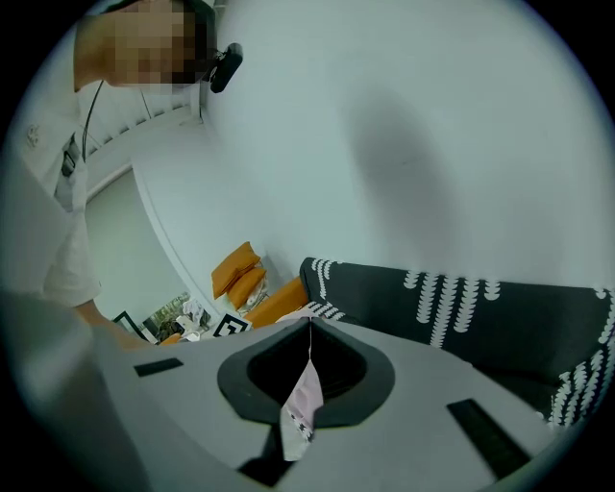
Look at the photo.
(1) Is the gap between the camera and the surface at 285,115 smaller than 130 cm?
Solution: yes
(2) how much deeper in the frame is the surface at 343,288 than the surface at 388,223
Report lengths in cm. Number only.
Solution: 28.2
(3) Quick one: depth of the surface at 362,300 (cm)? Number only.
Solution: 63.9
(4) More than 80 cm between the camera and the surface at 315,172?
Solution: no
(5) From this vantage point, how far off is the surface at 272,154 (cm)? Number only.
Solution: 74.1
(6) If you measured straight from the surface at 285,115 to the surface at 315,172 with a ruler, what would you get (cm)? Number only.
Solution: 31.2
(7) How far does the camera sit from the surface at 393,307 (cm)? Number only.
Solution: 49.8
